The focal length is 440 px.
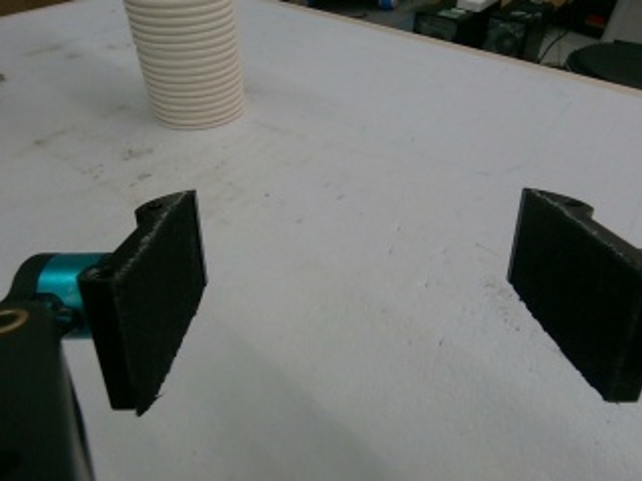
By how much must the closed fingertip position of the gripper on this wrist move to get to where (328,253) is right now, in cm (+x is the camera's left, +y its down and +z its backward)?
(0.6, 0.0, -11.8)

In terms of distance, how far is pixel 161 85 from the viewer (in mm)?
307

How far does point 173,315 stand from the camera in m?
0.094

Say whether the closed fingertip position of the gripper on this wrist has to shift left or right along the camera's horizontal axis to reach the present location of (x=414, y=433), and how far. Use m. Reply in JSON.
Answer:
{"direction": "right", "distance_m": 0.025}

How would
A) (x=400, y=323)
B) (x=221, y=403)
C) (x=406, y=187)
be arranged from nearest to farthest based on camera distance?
(x=221, y=403) < (x=400, y=323) < (x=406, y=187)

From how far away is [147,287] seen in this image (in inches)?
3.23

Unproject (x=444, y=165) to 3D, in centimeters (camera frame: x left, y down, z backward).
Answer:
(-8.2, -5.0, -29.1)

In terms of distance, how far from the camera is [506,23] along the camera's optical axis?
1.559m

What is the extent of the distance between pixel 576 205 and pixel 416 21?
1672 mm

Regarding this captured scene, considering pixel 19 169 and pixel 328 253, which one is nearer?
pixel 328 253

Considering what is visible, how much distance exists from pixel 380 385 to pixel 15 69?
44.7 cm

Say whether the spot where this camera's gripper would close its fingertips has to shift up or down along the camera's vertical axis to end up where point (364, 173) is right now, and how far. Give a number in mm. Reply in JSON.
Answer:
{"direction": "up", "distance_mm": 50}

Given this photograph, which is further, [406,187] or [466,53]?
[466,53]

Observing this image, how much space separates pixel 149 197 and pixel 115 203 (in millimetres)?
20

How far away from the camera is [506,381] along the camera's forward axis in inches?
6.94

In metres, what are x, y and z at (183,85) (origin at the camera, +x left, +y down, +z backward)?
(0.096, -0.109, -0.304)

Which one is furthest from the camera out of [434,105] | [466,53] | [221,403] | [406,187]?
[466,53]

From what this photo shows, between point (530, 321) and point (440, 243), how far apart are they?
60 millimetres

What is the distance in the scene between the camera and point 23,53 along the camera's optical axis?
43.9cm

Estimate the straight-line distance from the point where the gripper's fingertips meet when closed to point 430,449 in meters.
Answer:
0.088

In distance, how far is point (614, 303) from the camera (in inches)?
3.02

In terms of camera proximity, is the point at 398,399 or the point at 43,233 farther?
the point at 43,233

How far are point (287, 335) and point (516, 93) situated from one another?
30.8 cm

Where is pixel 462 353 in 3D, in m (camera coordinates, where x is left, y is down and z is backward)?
(-0.061, 0.048, -0.186)

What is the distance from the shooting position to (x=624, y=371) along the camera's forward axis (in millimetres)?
76

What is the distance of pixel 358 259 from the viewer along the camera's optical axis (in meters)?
0.227

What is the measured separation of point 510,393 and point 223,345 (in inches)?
4.70
